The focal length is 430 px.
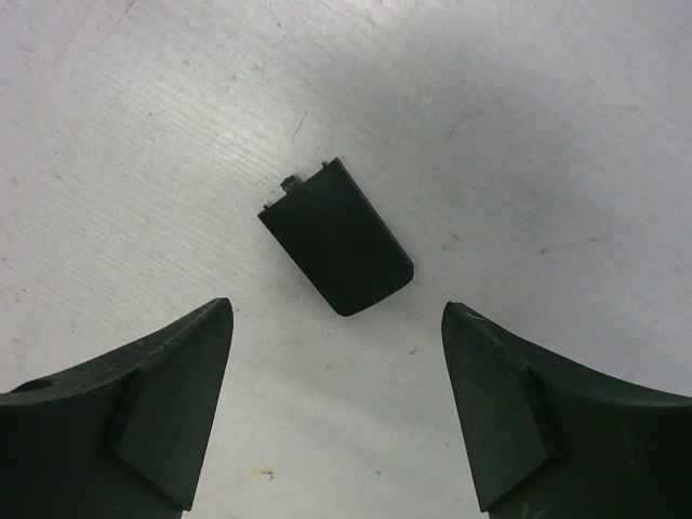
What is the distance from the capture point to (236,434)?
22.4 centimetres

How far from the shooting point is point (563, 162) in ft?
0.482

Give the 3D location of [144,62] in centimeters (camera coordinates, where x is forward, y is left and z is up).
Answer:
(15.0, 7.1, 7.0)

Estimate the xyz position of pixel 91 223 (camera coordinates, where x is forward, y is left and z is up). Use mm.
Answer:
(180, 108, 15)

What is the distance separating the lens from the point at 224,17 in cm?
14.1

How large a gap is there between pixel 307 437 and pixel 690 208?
19.2cm

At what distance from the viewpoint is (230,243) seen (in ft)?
0.578

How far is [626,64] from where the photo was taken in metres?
0.132

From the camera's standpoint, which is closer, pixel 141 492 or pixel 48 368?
pixel 141 492

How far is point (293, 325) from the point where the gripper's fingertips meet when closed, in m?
0.046

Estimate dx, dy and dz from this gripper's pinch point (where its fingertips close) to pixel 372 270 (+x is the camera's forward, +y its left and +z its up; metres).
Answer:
(0.020, -0.014, 0.014)

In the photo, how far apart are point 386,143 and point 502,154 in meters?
0.041

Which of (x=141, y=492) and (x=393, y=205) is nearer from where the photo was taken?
(x=141, y=492)

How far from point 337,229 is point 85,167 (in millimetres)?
105

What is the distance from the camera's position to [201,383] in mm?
118

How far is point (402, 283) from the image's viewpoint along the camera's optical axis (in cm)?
17.1

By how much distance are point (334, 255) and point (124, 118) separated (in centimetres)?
9.5

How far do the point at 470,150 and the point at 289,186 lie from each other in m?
0.067

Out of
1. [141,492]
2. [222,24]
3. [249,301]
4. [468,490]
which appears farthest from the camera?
[468,490]

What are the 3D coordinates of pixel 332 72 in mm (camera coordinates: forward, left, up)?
(144, 4, 63)

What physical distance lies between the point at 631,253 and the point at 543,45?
0.272 feet

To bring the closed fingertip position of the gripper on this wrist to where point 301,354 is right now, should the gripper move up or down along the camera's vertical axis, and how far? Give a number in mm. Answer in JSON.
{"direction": "down", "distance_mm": 25}

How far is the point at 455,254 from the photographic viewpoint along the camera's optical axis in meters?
0.166

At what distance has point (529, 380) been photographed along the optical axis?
0.082 metres

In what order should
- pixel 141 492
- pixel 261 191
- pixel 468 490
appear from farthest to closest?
pixel 468 490
pixel 261 191
pixel 141 492

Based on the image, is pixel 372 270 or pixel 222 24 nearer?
pixel 222 24

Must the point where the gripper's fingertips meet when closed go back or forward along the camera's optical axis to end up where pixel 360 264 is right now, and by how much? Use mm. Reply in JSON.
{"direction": "forward", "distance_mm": 19}
